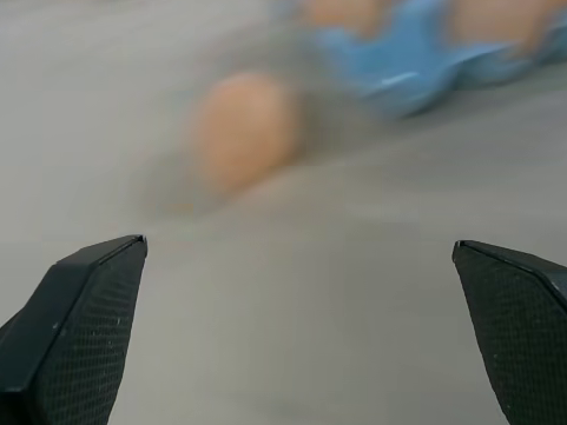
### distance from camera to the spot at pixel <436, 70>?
20.6 cm

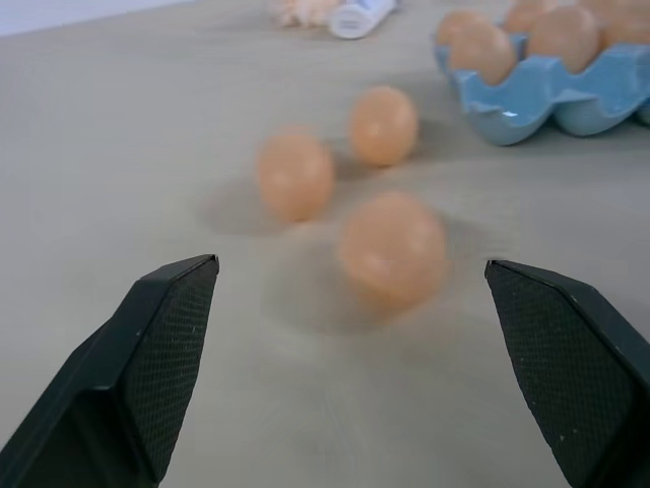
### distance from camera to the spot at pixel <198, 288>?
8.9 cm

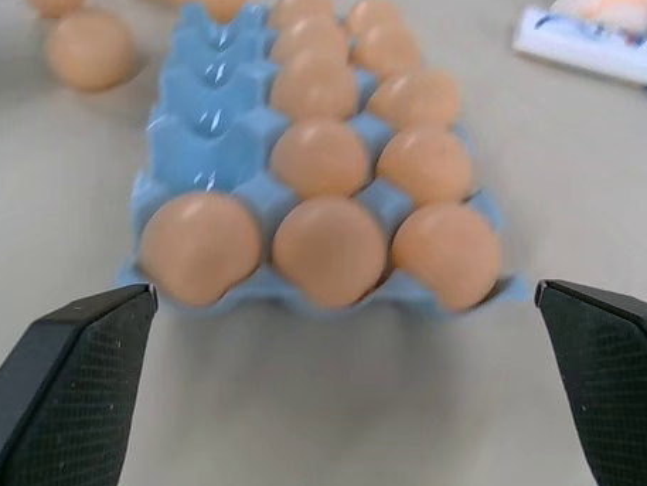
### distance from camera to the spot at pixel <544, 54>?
43.0 cm

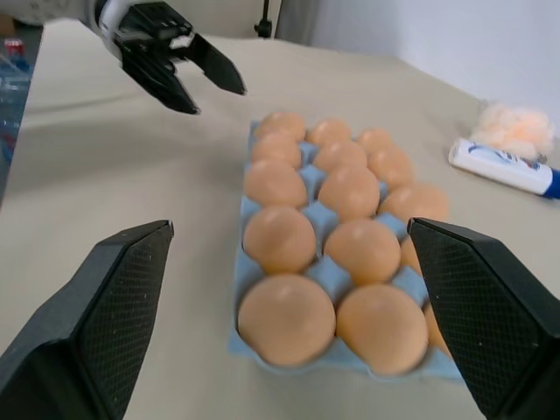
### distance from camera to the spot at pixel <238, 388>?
15.9 cm

